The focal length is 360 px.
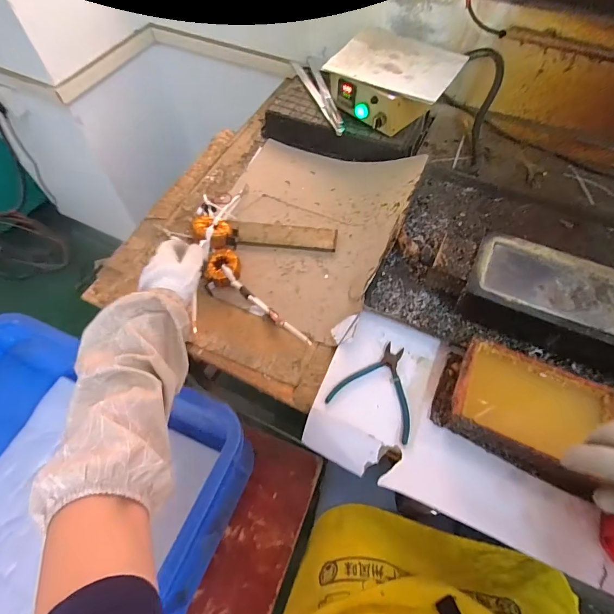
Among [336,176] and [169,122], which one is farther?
[169,122]

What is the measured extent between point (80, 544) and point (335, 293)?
0.509 meters

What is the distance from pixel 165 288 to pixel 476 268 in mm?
459

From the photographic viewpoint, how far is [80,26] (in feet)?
3.067

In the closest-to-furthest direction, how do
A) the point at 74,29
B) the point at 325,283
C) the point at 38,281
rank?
the point at 325,283 → the point at 74,29 → the point at 38,281

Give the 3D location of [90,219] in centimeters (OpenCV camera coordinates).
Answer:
(-84.0, -34.0, 141.5)

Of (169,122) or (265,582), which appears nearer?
(265,582)

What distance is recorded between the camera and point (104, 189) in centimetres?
127.9

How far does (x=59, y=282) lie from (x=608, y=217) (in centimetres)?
204.5

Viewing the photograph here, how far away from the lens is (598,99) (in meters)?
0.781

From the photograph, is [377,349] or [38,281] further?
[38,281]

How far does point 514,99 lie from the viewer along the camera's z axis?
834mm

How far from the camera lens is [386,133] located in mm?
790

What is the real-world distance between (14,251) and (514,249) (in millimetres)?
1899

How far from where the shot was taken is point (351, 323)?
59.3 centimetres

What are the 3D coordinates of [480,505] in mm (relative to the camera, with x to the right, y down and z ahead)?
(228, 262, 481)

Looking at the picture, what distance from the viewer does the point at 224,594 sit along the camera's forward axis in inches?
20.84

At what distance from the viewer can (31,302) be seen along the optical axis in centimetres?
174.3

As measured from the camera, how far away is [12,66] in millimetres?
958

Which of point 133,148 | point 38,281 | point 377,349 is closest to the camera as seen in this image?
point 377,349

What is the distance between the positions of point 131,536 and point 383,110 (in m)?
0.816

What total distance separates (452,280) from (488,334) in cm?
11.3

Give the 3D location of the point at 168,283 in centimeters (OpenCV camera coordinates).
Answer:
(-16.8, -2.9, 44.1)
